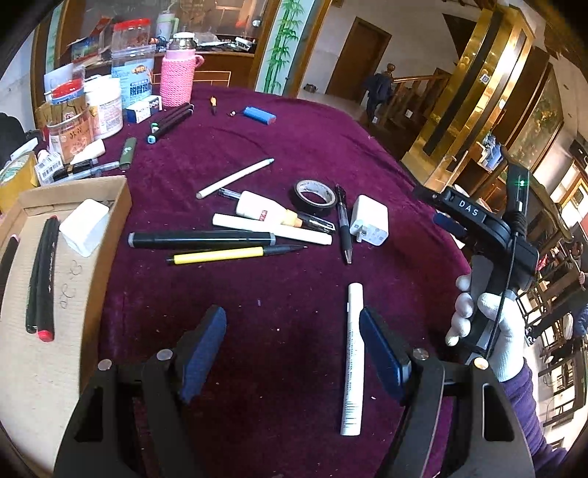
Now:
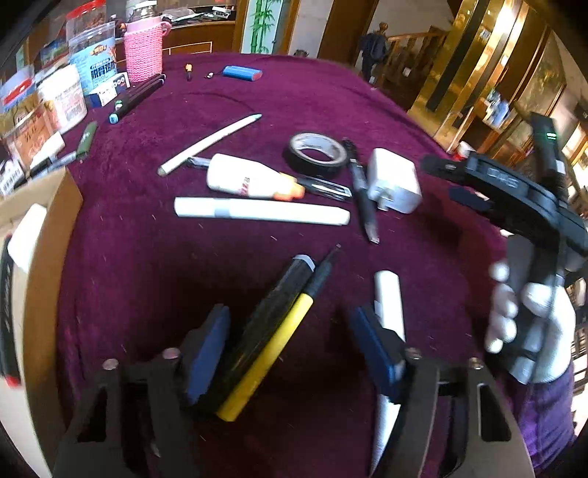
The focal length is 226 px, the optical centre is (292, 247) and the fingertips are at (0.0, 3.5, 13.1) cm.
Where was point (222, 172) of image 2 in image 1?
[247, 204]
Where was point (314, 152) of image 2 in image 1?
[312, 195]
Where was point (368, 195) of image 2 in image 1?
[349, 230]
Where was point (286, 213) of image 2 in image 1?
[289, 234]
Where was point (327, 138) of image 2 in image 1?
[323, 185]
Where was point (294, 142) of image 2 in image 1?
[298, 186]
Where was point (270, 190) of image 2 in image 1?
[279, 220]
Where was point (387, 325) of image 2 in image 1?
[353, 320]
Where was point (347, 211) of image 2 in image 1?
[332, 238]
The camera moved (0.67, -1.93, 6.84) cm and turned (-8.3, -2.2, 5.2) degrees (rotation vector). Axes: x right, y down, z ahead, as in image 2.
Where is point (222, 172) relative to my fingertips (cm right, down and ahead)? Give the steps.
Same point in image 1: (247, 204)
Lens distortion: too large to triangulate
Depth by eye: about 14.5 cm
Right of the camera: about -4.9 cm
Down from the camera: about -5.2 cm
Offset = (right, down, depth) - fingertips = (-4.9, -5.2, 14.5) - (0.0, 3.5, 13.1) = (-4.9, -8.7, 1.4) cm
Between the fingers? no
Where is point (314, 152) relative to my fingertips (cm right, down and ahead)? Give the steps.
Same point in image 1: (312, 195)
Lens distortion: small
With the camera's turn undone = (312, 195) rotated by (8.3, 2.2, -5.2) degrees = (315, 157)
Parallax in y = 157 - 152 = 5 px, too small to triangulate
Depth by eye: about 21.6 cm
Right of the camera: about 2.2 cm
Down from the camera: about -9.7 cm
Offset = (right, down, depth) - fingertips = (2.2, -9.7, 21.6) - (0.0, 3.5, 13.1) = (2.2, -13.2, 8.5) cm
Between the fingers? no
